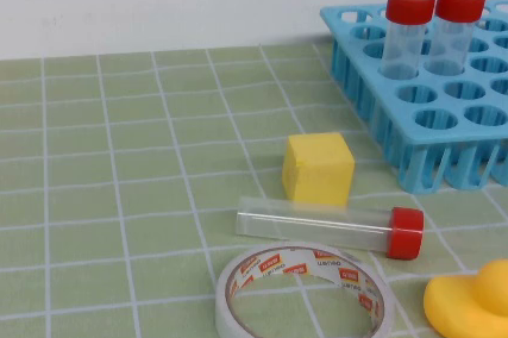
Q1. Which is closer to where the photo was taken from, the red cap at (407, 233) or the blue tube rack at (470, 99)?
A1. The red cap

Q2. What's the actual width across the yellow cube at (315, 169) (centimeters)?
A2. 5 centimeters

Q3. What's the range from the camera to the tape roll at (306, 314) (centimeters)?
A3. 40 centimeters

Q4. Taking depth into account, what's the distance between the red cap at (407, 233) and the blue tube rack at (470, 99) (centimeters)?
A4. 14 centimeters

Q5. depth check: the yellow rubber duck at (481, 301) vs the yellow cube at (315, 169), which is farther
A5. The yellow cube

